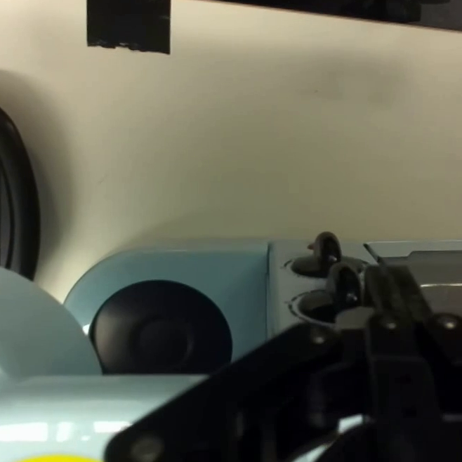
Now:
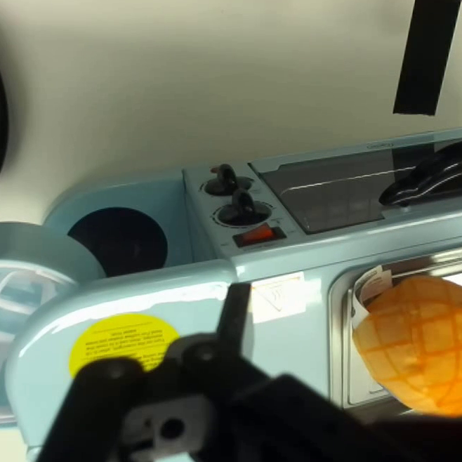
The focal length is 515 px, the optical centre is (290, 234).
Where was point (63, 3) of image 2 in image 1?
[111, 88]
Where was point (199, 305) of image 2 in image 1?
out of view
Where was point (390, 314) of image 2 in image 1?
out of view
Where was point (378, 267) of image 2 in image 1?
out of view
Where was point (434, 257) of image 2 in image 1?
out of view
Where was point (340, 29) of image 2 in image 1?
out of view
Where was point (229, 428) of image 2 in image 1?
on the gripper
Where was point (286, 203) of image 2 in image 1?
hidden
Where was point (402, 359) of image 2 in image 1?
out of view
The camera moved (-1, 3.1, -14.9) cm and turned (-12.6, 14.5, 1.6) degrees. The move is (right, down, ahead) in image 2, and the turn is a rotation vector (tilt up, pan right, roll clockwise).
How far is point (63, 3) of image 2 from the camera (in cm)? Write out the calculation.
Match in image 1: (111, 88)
Lens distortion: small
With the camera's turn undone = (111, 88) rotated by (12.6, -14.5, -1.6) degrees = (-90, -70)
Shift in x = -90 - 63 = -153 px
Pixels from centre = -90 - 290 = -380 px
Depth = (focal length * move right - pixels from centre * move ahead) / shift = (515 * (-1) - (-380) * (-14.9)) / (-153) = (-515 - 5662) / (-153) = -6177 / (-153) = 40.4 cm
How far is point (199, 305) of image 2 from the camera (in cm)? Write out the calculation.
Match in image 1: out of view, so can't triangulate
Depth by eye ≈ 30.2 cm
